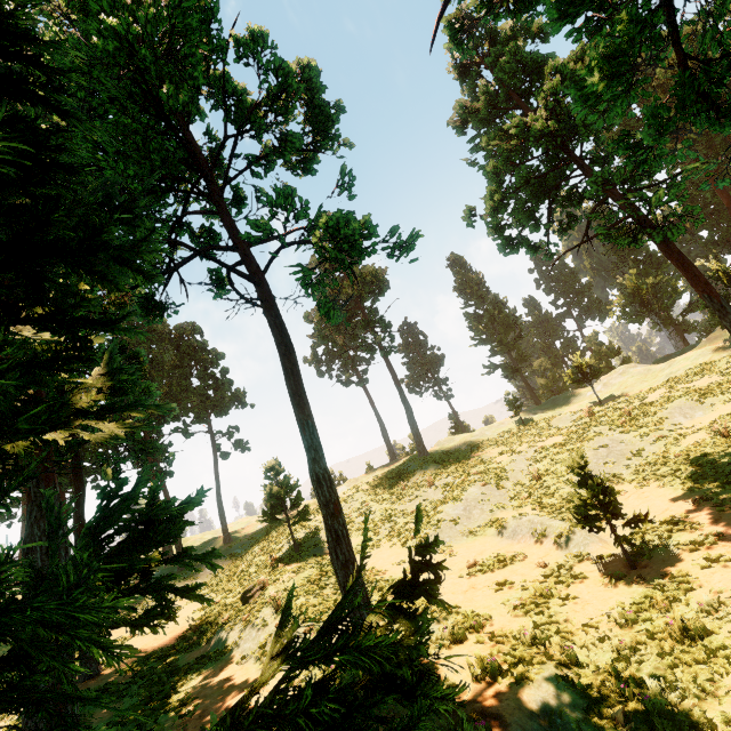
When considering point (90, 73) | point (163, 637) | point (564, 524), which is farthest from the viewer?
point (163, 637)

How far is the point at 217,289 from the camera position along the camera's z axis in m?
12.2

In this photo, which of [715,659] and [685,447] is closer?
[715,659]

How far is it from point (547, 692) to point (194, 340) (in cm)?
4130

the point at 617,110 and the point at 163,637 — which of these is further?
the point at 163,637

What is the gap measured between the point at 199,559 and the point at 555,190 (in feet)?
63.8

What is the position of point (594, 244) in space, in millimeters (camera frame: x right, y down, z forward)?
(46953, -24706, 74938)

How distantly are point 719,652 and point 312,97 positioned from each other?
51.1 feet

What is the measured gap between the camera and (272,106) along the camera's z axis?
30.8ft

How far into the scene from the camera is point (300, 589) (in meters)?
15.7

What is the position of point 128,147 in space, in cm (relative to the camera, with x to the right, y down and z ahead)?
(-588, -540, 906)

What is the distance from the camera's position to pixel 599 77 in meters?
5.38

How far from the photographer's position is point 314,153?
38.8 ft

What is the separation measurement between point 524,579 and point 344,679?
22.4 feet

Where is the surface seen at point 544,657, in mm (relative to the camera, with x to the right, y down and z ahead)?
(4107, 6706, 8398)

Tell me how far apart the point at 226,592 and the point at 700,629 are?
23.0 meters

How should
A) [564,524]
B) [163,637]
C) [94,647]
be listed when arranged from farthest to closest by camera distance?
[163,637] > [564,524] > [94,647]

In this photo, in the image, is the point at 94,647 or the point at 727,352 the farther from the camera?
the point at 727,352

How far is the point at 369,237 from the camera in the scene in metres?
8.80

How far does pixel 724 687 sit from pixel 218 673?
46.8 ft

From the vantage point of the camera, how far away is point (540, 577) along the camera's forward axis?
1232cm

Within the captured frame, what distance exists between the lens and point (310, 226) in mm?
9672

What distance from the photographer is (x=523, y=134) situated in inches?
578
